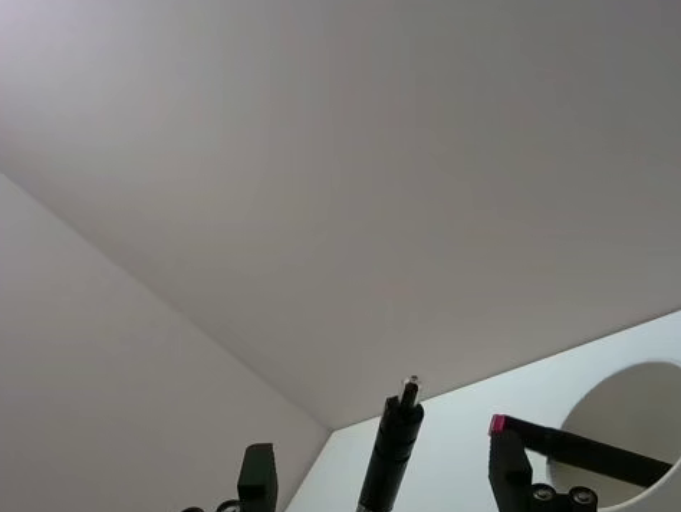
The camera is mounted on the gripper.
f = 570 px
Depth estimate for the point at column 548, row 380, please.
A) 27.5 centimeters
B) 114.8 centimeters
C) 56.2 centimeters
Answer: C
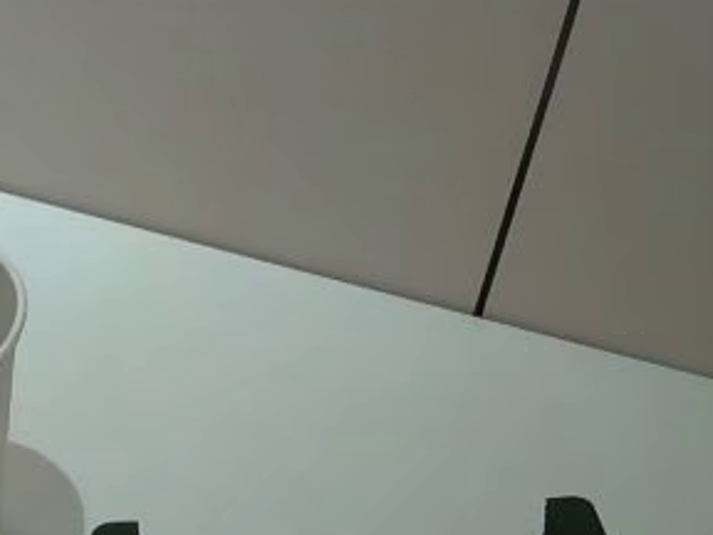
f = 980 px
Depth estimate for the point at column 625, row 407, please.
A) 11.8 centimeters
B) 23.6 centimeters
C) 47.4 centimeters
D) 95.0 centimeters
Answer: C
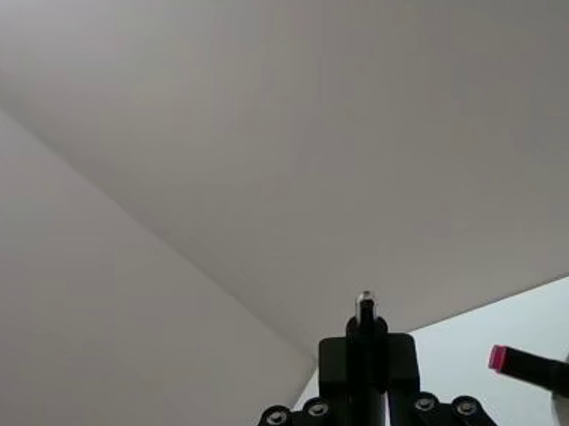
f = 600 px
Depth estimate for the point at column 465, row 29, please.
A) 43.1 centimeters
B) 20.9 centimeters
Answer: A
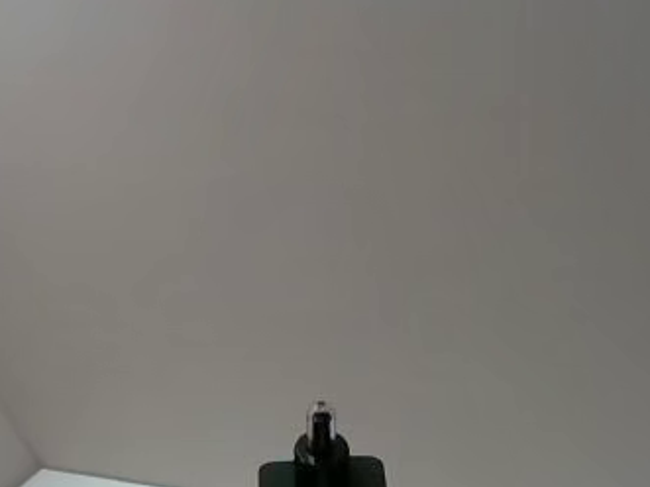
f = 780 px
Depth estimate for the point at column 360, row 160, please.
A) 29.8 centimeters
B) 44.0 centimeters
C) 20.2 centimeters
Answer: B
